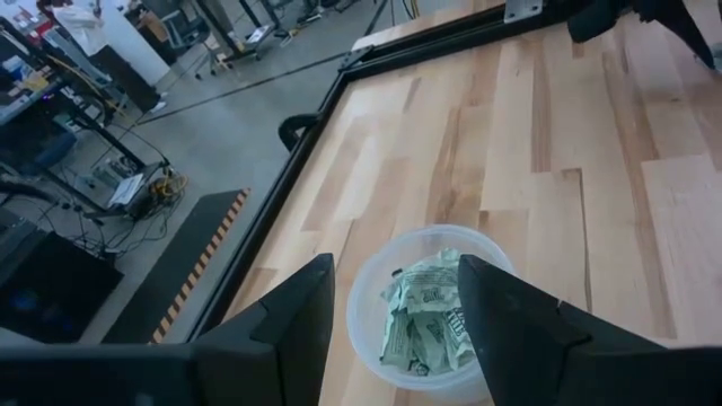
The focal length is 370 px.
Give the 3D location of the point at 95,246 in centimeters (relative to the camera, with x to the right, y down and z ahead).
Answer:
(-195.1, 29.1, 262.4)

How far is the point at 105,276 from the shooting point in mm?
2280

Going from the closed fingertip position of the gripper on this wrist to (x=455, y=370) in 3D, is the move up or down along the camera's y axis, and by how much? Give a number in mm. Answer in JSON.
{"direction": "down", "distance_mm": 69}

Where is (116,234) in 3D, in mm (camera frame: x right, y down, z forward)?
(-1885, 211, 2758)

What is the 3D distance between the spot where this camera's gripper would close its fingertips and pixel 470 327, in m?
0.03

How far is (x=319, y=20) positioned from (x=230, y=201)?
2560 millimetres

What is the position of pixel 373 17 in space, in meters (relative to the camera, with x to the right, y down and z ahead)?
(0.087, -1.677, 3.227)

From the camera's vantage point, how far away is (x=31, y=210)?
332.6cm

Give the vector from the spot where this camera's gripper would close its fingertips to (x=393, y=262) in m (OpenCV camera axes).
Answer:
(0.010, 0.020, 0.147)

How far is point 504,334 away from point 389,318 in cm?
15.4

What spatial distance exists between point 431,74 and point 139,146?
3.84m

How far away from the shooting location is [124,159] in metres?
3.11

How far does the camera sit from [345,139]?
545 millimetres

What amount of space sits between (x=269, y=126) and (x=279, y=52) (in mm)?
1462

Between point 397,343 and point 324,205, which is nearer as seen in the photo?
point 397,343

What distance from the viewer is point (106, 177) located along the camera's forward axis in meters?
3.10

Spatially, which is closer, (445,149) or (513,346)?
(513,346)

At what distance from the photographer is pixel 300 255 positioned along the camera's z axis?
1.387 ft

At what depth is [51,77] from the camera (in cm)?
246.8

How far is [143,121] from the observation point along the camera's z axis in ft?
13.99

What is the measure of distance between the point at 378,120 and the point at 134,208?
284.3 centimetres

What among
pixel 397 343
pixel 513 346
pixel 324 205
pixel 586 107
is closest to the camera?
pixel 513 346

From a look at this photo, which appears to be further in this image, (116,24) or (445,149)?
(116,24)

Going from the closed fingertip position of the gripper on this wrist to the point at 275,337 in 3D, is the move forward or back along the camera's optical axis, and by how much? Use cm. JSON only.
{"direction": "back", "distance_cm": 5.0}

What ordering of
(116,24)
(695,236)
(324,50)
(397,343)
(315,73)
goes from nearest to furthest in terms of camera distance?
(397,343)
(695,236)
(315,73)
(324,50)
(116,24)

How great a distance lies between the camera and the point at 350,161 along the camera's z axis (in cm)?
49.9

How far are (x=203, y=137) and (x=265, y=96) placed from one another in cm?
67.3
